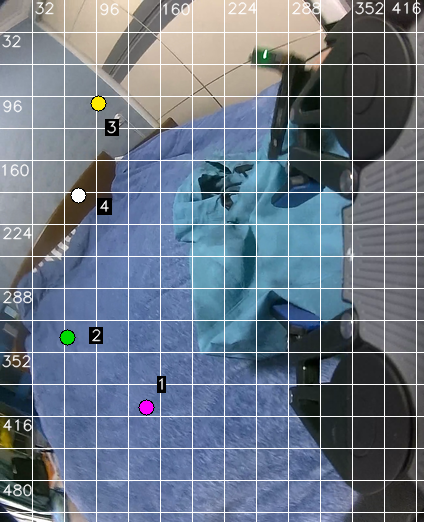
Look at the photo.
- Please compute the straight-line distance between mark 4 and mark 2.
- 151 cm.
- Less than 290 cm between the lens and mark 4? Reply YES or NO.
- YES.
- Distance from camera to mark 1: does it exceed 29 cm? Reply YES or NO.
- YES.
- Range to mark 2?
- 81 cm.
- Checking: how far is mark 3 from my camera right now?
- 193 cm.
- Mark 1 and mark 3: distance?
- 266 cm.
